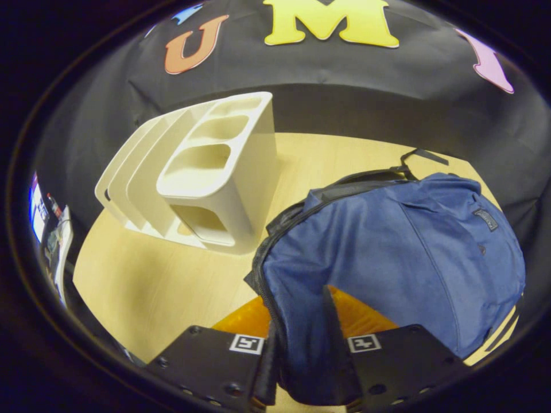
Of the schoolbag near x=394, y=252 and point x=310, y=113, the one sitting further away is point x=310, y=113.
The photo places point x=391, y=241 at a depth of 21.9 centimeters.
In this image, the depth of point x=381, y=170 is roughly 36.9 centimeters.
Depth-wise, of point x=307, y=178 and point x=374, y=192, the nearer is point x=374, y=192.
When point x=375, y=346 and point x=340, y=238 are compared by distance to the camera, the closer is point x=375, y=346.
